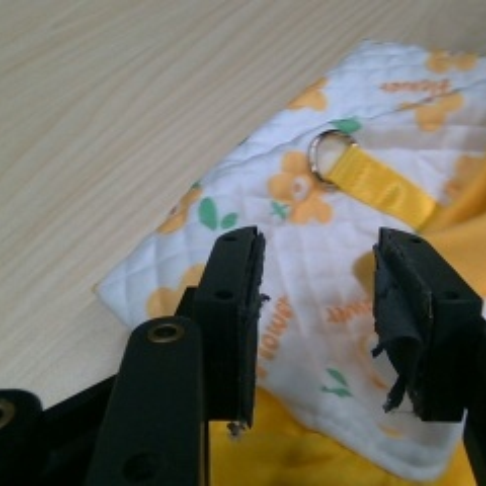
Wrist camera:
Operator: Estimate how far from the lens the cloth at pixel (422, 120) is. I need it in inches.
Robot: It's about 7.2 in away.
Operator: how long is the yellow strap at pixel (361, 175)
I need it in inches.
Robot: I'd say 1.6 in.
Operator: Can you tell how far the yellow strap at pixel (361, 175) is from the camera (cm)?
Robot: The depth is 17.6 cm.
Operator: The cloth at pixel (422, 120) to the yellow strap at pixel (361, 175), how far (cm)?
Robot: They're about 3.6 cm apart.
